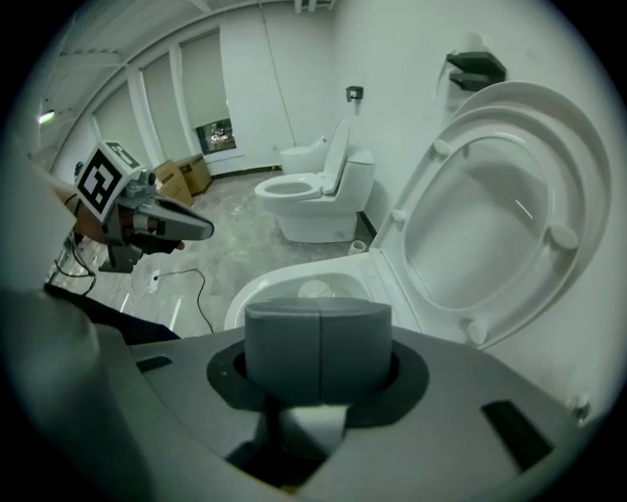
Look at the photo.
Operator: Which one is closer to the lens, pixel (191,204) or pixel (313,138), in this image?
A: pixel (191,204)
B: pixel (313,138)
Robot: A
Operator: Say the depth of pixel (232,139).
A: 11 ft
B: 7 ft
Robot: B
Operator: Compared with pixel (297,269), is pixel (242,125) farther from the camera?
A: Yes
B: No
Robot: A
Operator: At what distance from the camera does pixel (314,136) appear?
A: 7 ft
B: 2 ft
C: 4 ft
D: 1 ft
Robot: A
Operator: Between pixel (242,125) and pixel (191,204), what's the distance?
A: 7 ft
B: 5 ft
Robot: B
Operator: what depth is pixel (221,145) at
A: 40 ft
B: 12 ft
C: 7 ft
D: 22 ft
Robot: C
